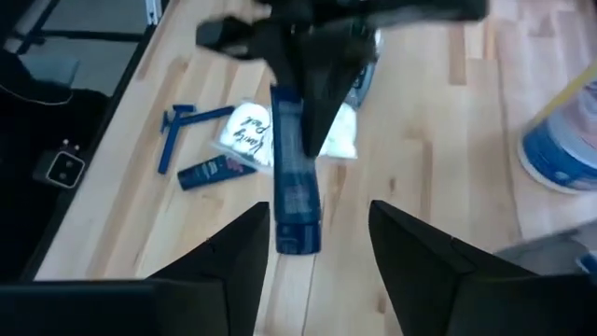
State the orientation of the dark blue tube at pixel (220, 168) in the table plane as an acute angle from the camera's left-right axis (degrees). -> 18
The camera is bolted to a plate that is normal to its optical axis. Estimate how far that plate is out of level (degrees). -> 24
